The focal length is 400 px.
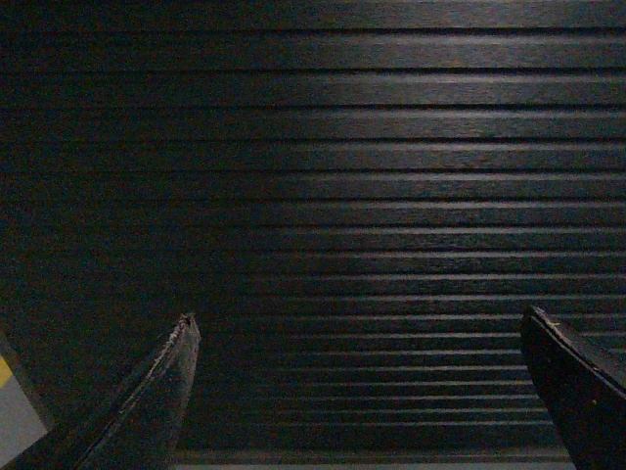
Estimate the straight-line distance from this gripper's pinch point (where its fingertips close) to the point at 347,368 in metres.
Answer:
0.31

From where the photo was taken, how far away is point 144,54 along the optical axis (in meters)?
0.25

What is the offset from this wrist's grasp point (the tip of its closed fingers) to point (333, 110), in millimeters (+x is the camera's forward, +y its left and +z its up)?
(170, 2, 114)

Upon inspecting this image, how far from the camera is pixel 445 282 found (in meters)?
0.34

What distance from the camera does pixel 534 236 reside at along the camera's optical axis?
31.4 centimetres

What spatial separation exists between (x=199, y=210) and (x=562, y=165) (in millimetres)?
271

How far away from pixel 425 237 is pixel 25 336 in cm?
38.4

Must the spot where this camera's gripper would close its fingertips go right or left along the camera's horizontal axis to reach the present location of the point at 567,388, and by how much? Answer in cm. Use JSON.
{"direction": "right", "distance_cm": 4.2}

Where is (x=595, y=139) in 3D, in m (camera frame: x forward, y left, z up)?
(0.277, -0.192, 0.073)

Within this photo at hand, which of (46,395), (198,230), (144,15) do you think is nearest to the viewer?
(144,15)

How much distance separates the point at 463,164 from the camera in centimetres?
28.2

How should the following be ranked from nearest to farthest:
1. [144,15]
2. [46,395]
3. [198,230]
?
[144,15] → [198,230] → [46,395]

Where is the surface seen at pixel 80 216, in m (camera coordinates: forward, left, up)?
(0.295, 0.183, 0.020)

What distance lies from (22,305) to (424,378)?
38.7 centimetres

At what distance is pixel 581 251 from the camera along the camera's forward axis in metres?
0.32

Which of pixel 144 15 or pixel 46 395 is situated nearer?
pixel 144 15

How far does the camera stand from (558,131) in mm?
274

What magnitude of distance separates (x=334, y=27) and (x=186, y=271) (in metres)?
0.22

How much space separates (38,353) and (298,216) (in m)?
0.30

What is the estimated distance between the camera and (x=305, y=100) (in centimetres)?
26.5

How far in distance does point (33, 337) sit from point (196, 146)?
0.26 meters

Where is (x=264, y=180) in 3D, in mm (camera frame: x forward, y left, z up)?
(286, 42, 45)

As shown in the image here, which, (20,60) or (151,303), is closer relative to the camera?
(20,60)

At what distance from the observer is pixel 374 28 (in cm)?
24.0

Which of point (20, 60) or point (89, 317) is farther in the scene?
point (89, 317)

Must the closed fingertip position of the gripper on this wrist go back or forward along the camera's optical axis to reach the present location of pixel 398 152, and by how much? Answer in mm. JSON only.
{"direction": "forward", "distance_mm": 181}

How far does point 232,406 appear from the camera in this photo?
41.3 cm
